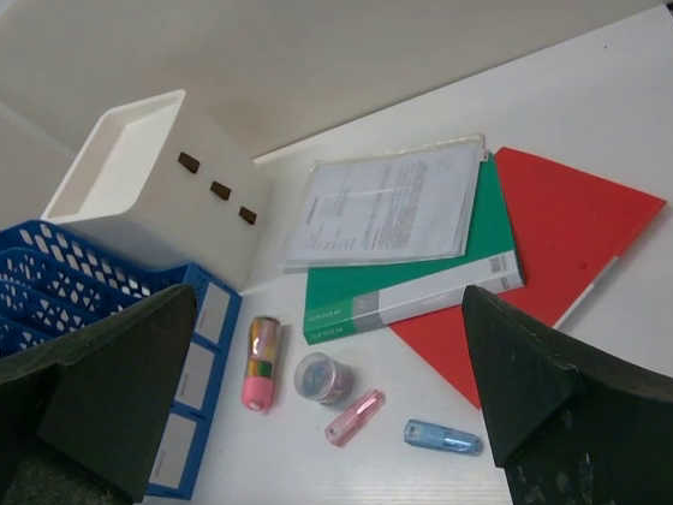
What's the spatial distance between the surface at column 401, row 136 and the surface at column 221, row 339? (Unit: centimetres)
Roughly 46.5 centimetres
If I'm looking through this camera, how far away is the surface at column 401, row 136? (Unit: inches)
Roughly 32.9 inches
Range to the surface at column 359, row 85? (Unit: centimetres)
Roughly 87.0 centimetres
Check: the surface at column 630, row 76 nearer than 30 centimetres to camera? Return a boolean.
False
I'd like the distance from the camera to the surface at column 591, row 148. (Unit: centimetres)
Roughly 62.3 centimetres
